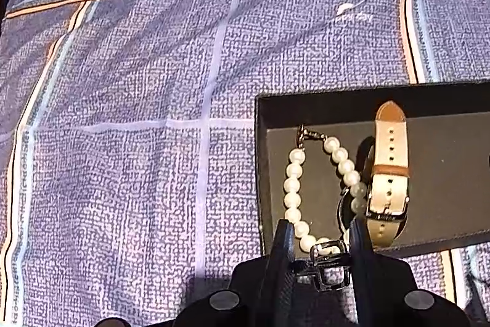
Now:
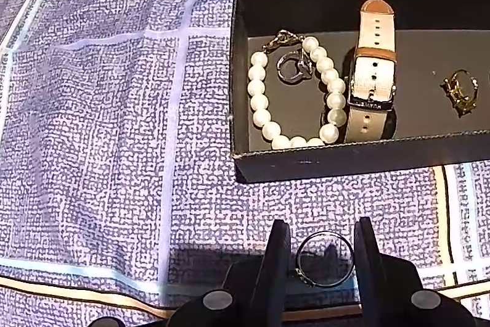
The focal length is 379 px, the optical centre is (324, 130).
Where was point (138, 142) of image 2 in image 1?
[169, 234]
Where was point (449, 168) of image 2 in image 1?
[455, 252]
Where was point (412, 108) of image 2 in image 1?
[422, 198]
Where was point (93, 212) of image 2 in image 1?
[131, 298]
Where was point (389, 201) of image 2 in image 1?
hidden
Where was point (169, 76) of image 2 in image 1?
[194, 169]
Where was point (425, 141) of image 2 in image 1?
[433, 243]
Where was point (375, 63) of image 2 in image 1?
[390, 179]
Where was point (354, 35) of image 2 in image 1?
[370, 132]
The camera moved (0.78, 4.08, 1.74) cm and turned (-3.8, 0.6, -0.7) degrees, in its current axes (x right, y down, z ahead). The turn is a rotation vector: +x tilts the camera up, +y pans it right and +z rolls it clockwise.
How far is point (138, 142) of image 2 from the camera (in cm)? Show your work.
In image 1: (169, 234)
Lens distortion: too large to triangulate
Estimated depth ≈ 19.5 cm
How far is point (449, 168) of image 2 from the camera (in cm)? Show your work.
In image 1: (455, 252)
Lens distortion: too large to triangulate
Estimated depth ≈ 20.4 cm
